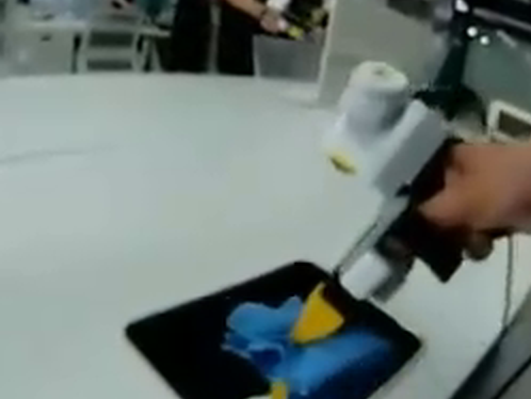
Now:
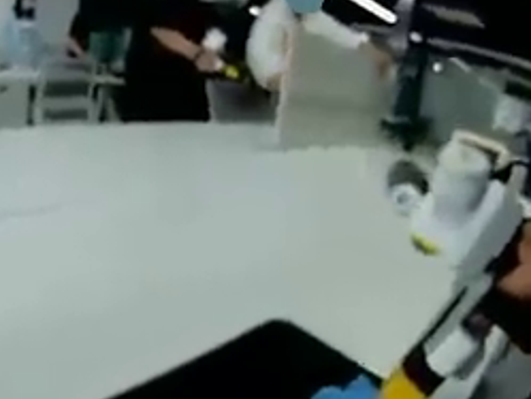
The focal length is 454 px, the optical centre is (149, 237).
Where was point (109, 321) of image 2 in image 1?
[144, 251]
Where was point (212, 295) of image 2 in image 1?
[243, 235]
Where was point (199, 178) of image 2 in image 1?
[238, 128]
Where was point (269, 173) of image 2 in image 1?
[308, 129]
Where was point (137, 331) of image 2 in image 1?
[170, 262]
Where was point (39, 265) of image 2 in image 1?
[79, 199]
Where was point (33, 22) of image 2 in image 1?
out of view
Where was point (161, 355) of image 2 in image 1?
[190, 284]
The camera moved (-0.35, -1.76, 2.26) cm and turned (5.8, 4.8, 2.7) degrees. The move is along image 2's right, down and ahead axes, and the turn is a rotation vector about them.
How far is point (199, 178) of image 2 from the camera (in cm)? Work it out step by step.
Match in image 1: (238, 128)
Lens distortion: small
Without the rotation = (238, 128) rotated by (-5.8, -4.8, -2.7) degrees = (194, 174)
Shift in x = 194 - 199 = -5 px, too small to triangulate
Depth by eye ≈ 90.7 cm
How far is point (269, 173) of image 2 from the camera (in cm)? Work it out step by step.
Match in image 1: (308, 129)
Lens distortion: too large to triangulate
Depth by eye ≈ 101.6 cm
